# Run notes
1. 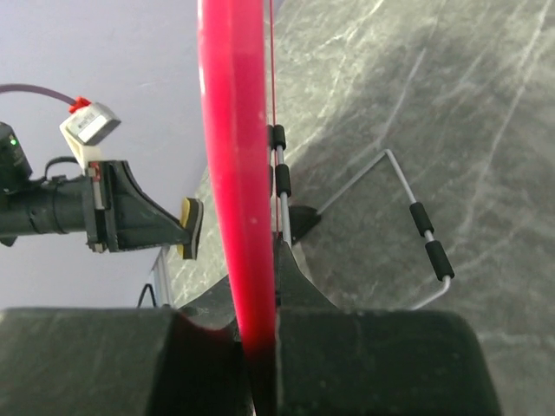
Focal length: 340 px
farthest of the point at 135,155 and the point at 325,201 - the point at 135,155
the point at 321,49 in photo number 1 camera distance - 18.9 inches
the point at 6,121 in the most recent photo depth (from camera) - 24.5 inches
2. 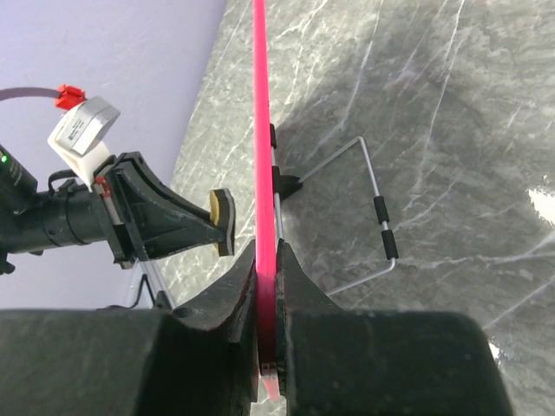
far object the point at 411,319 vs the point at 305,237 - the point at 305,237
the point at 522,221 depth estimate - 9.5 inches
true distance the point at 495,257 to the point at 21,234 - 15.8 inches
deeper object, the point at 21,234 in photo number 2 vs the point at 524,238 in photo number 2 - the point at 21,234 in photo number 2
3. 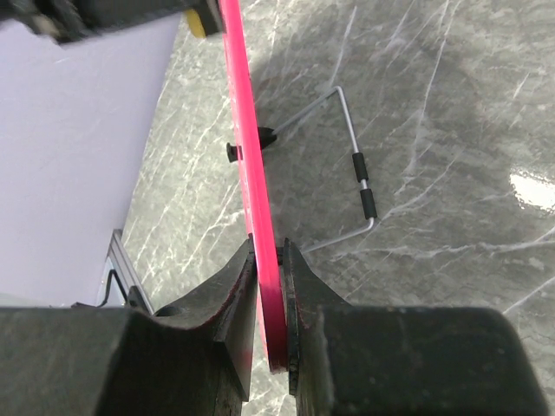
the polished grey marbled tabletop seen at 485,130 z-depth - 9.4 inches
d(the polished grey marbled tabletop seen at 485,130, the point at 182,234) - 18.1 inches
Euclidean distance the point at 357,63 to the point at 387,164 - 4.3 inches
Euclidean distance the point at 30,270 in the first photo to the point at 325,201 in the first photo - 28.9 inches
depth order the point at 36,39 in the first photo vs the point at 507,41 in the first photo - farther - the point at 36,39 in the first photo
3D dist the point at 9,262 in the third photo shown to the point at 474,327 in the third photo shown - 36.1 inches
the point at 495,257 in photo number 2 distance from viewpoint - 9.9 inches
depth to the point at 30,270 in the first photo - 29.6 inches
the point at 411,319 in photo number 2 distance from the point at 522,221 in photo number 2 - 10.3 inches
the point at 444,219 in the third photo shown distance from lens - 10.0 inches
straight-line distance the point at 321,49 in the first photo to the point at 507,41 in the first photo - 10.9 inches
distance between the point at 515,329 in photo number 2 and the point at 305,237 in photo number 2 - 9.0 inches
